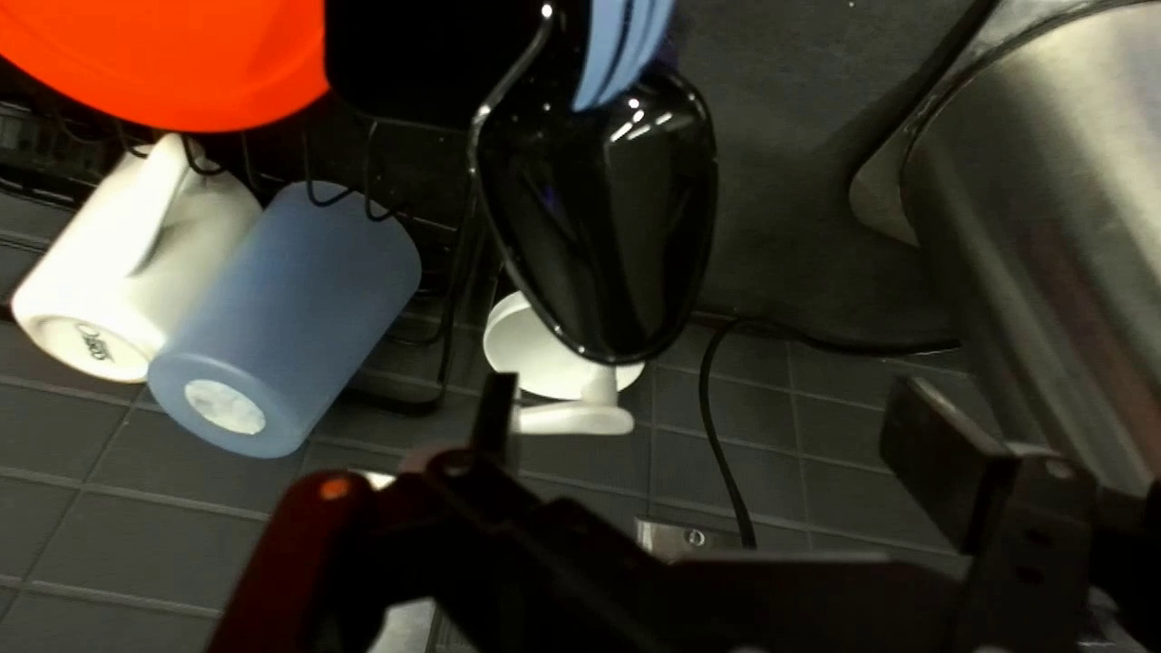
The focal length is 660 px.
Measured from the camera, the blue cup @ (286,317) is 12 in away.
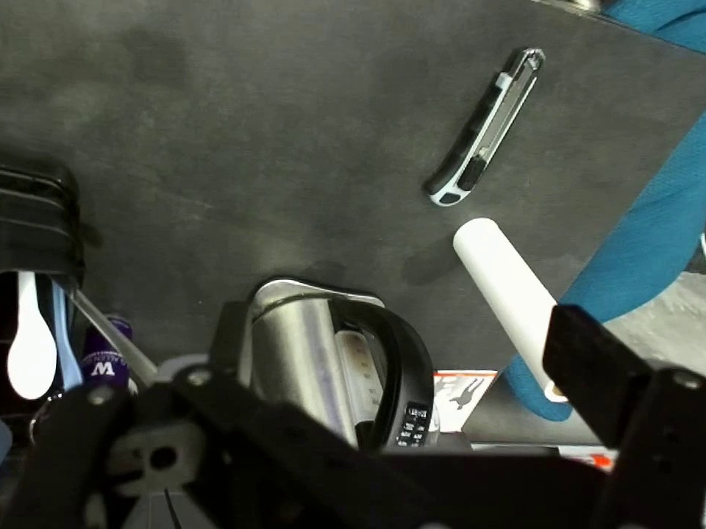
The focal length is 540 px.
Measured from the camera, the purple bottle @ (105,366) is 22 in away.
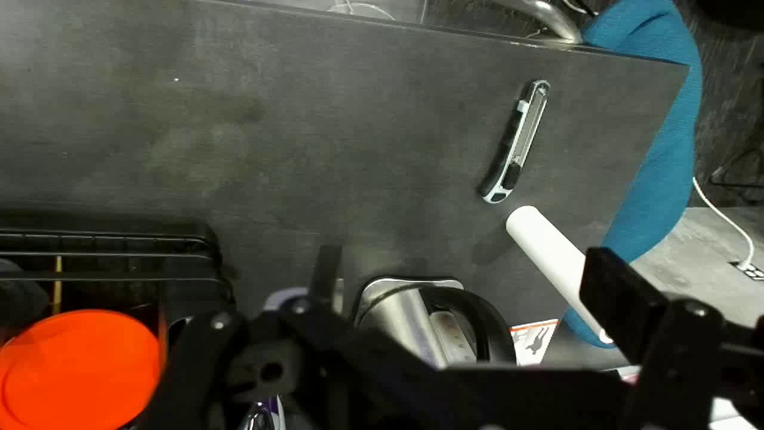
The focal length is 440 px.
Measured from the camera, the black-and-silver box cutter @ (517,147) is 21 in away.
